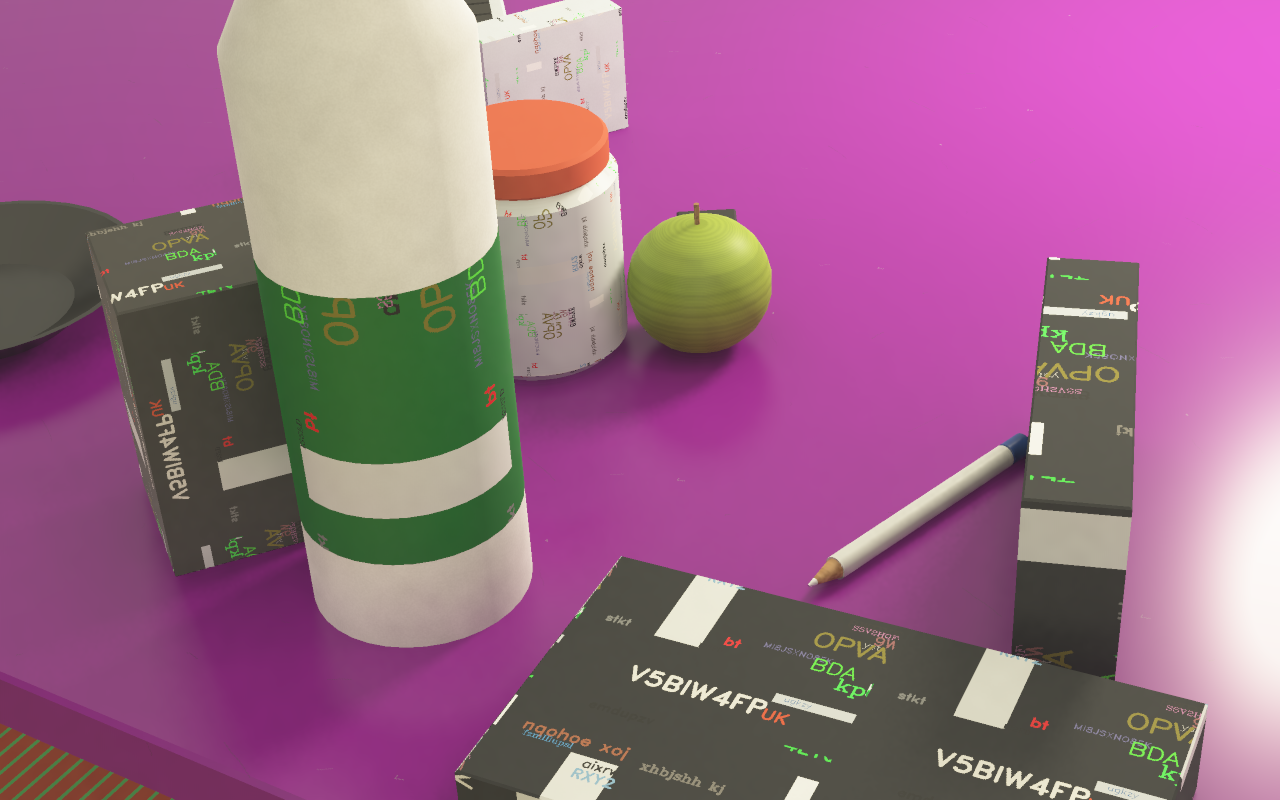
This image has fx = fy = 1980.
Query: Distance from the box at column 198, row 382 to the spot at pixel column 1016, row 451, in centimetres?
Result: ~33.8 cm.
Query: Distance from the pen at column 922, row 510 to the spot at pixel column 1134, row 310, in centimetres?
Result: ~11.6 cm.
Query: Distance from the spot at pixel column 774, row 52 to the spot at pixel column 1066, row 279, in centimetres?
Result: ~46.3 cm.
